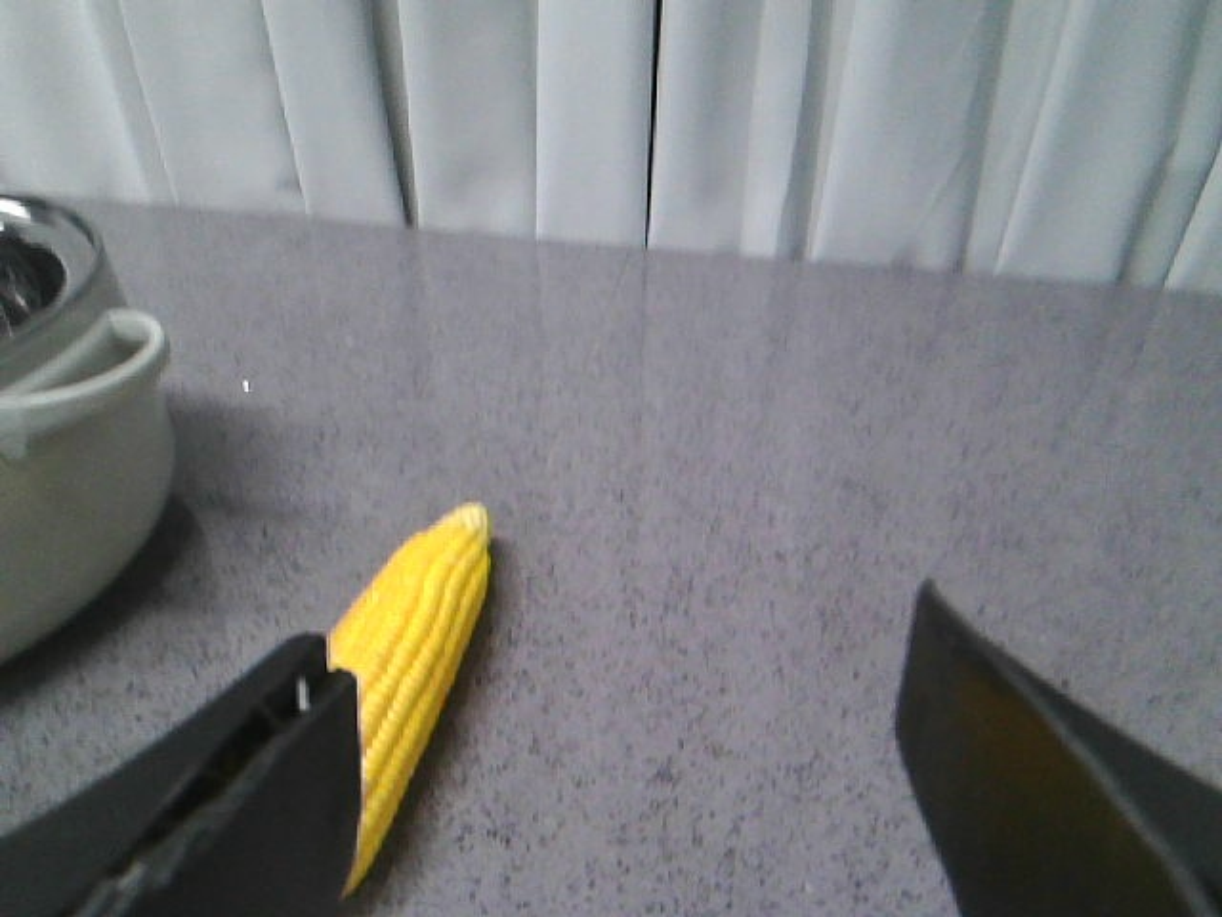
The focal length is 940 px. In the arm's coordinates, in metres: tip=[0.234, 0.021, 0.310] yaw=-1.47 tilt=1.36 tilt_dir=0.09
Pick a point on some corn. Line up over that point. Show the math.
Corn: pixel (411, 640)
Going straight down, the gripper lands: below the image
Offset right in the image: about -0.074 m
Offset up in the image: about 0.163 m
Image right, in the arm's axes = (cos(yaw), sin(yaw)) = (cos(-1.47), sin(-1.47)) = (0.101, -0.995)
Image up, in the arm's axes = (-sin(yaw), cos(yaw)) = (0.995, 0.101)
Move = offset right * image right + offset up * image up = -0.074 * (0.101, -0.995) + 0.163 * (0.995, 0.101) = (0.155, 0.090) m
New position = tip + move = (0.234, 0.021) + (0.155, 0.090) = (0.389, 0.111) m
Distance to move = sqrt(0.155^2 + 0.090^2) = 0.179 m
Already lined up (within 0.02 m)? 0.179 >= 0.02, so no
